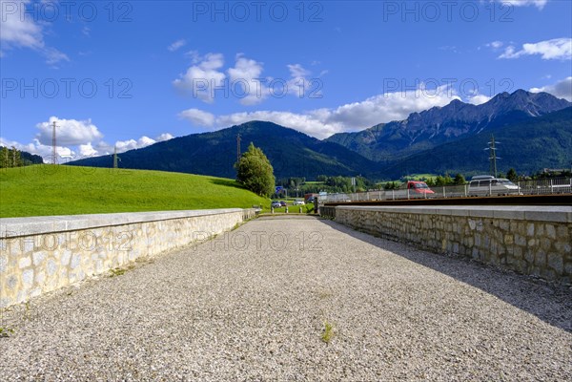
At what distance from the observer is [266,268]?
293 inches

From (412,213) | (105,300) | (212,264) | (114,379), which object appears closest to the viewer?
(114,379)

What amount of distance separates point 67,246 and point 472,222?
7.63 meters

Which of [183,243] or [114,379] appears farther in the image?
[183,243]

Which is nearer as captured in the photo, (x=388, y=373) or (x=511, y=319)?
(x=388, y=373)

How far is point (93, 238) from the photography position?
6.62 meters

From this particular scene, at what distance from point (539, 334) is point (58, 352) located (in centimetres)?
430

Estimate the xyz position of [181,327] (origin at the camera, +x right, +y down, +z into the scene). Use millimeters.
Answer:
(-1057, 1375, 3873)

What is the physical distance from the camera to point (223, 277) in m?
6.59

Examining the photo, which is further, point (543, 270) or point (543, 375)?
point (543, 270)

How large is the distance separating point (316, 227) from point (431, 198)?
995cm

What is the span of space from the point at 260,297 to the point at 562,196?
47.5 ft

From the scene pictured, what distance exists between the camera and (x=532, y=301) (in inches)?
186

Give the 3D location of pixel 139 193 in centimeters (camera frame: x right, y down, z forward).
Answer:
(-2114, 34, 5528)

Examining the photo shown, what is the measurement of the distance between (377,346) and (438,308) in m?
1.50

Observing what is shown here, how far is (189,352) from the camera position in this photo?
3.20 meters

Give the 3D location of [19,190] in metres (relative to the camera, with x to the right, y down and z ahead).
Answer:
(-34.42, -0.06, 49.44)

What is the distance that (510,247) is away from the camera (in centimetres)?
674

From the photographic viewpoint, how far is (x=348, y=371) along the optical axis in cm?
284

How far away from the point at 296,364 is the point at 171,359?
1.01 metres

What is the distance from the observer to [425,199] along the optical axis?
25641mm

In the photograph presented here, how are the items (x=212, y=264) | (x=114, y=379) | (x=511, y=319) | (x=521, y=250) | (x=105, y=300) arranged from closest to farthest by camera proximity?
(x=114, y=379), (x=511, y=319), (x=105, y=300), (x=521, y=250), (x=212, y=264)

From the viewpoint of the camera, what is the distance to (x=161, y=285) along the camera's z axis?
6.02 meters
